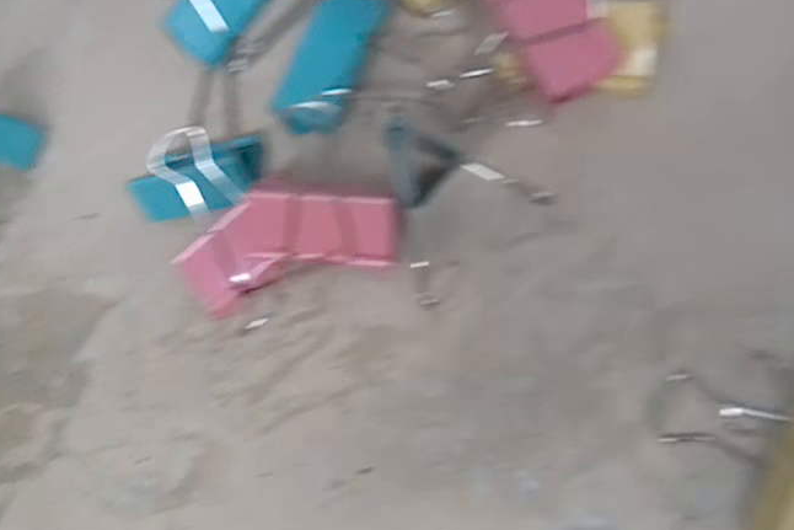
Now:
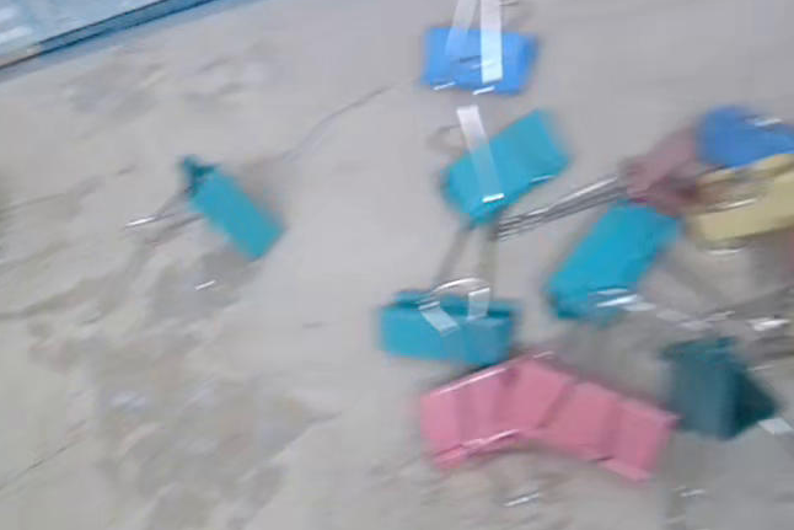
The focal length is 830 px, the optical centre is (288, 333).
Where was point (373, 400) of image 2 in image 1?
[153, 271]
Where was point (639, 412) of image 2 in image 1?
[364, 205]
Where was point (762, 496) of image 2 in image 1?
[497, 245]
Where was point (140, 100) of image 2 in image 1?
out of view
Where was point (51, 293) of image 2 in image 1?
out of view
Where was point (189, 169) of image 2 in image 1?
out of view
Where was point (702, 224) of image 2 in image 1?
out of view
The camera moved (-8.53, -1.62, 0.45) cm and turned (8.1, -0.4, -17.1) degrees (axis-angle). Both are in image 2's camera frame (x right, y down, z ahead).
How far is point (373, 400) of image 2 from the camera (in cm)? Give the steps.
Same point in image 1: (153, 271)
Lens distortion: small
Corrected for the turn = (153, 271) rotated by (-8.1, 0.4, 17.1) degrees = (166, 351)
Disparity in x = 166 - 373 = -207 px
Pixels from centre = 166 - 288 = -122 px
Depth = (focal length * move right - pixels from centre * move ahead) / disparity = (830 * (-8.53) - (-122) * 0.45) / (-207) = (-7079.9 - (-54.9)) / (-207) = -7025 / (-207) = 33.9 cm
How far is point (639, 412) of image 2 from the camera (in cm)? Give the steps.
Same point in image 1: (364, 205)
Lens distortion: small, but non-square pixels can throw off triangulation
Depth: about 27.9 cm
